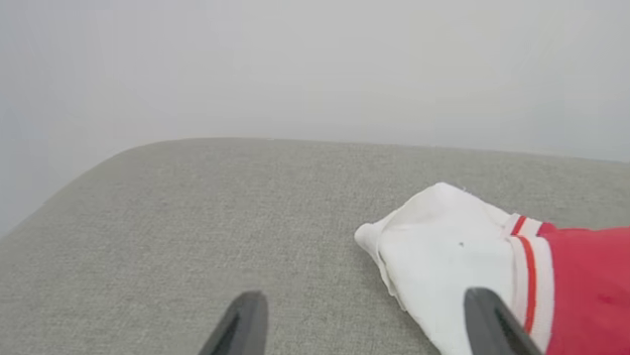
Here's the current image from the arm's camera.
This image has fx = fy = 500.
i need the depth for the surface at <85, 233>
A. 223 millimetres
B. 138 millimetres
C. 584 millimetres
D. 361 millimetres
D.
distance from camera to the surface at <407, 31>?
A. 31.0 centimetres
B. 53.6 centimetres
B.
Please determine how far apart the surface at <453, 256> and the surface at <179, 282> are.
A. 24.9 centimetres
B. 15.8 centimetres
B.
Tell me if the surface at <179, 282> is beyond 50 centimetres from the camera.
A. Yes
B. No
B.
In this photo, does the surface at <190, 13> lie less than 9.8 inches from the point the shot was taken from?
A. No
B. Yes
A.
